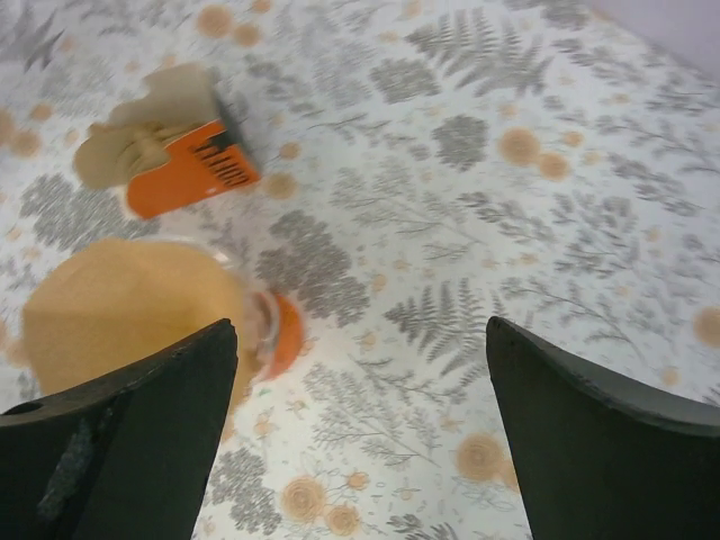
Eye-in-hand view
Input: what is distance of the filter at [125, 309] to the camera
[mm]
Output: 216 mm
Input: Depth estimate for the spot at [2, 327], please. [mm]
Output: 442 mm
Input: Tell me the distance between the camera and the spot at [601, 74]. [mm]
Output: 467 mm
Input: What's the depth of the spot at [501, 264] in this frame in mm?
Output: 443 mm
Input: For this image, determine the depth of the spot at [456, 359]. [mm]
Output: 431 mm
Input: Does the gap between the lens and the spot at [347, 225] exceed 300 mm?
Output: yes
